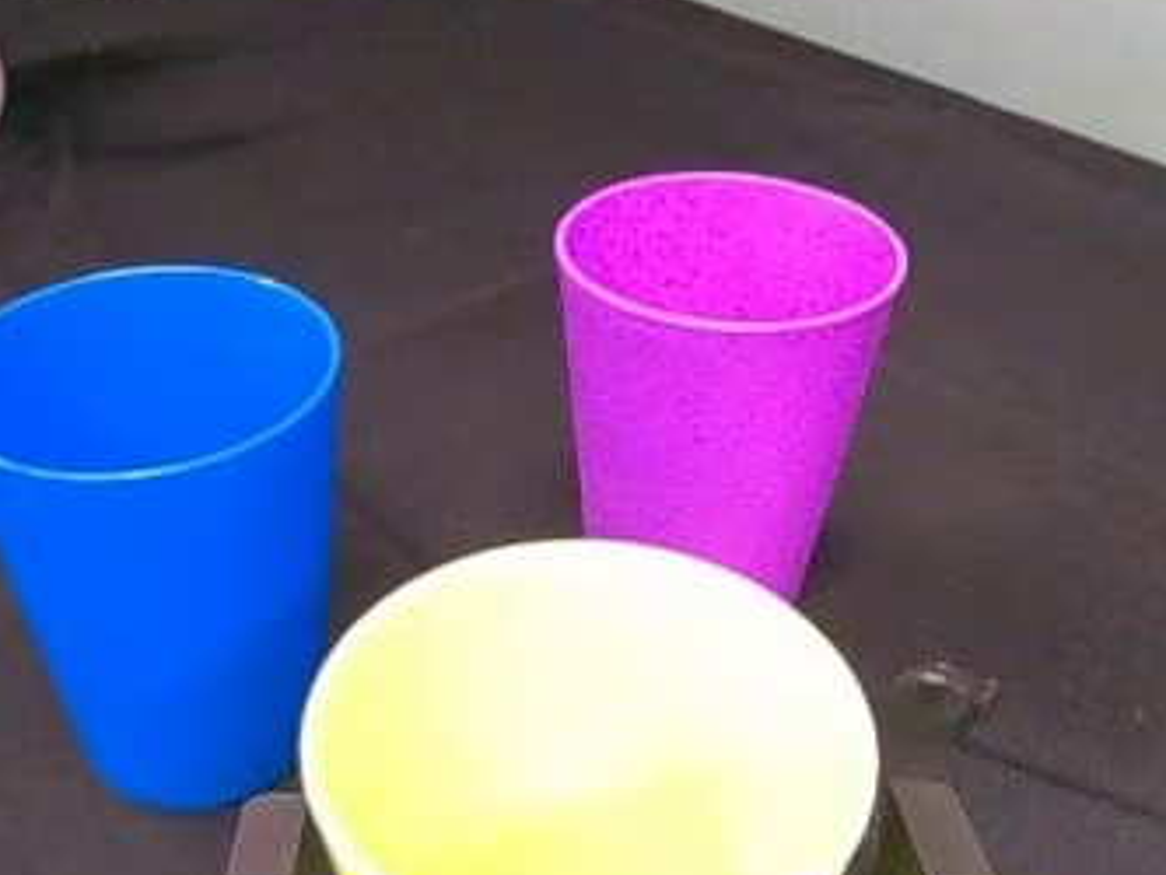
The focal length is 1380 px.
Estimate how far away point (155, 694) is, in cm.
22.4
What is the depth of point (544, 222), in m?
0.444
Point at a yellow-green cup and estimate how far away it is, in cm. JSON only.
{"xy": [586, 838], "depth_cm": 19.4}
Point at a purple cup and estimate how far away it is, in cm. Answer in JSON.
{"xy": [726, 386], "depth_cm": 23.3}
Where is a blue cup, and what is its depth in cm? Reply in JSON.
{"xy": [152, 523], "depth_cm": 19.7}
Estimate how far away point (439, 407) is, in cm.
35.6
